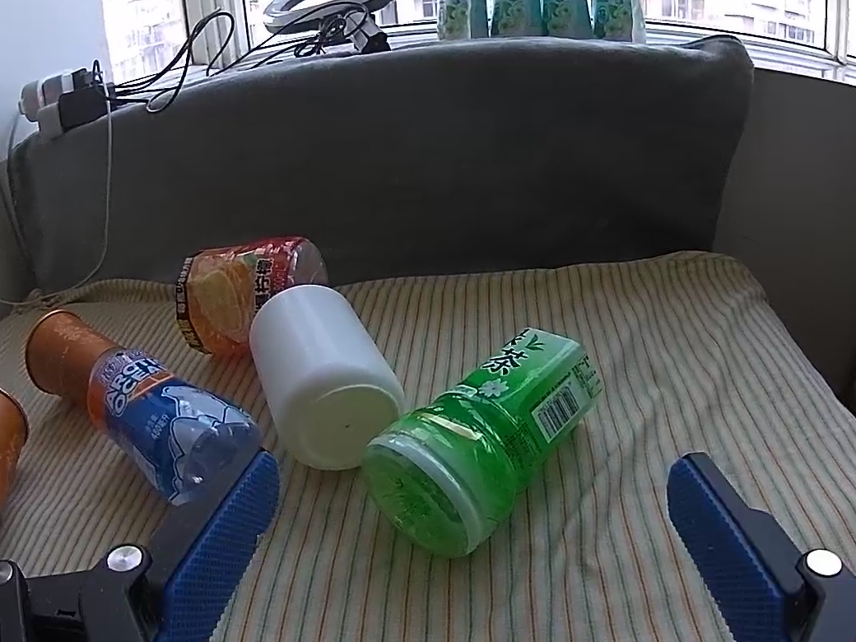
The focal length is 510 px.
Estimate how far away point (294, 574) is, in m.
0.21
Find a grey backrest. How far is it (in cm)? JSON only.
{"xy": [384, 165], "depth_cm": 43.1}
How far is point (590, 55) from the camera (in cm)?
38.0
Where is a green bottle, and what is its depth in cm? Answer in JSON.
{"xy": [483, 437], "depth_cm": 20.4}
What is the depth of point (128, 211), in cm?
44.3
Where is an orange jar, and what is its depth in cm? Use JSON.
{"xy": [244, 297], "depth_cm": 31.0}
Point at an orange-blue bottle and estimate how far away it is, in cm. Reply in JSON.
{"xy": [170, 421], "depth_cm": 21.4}
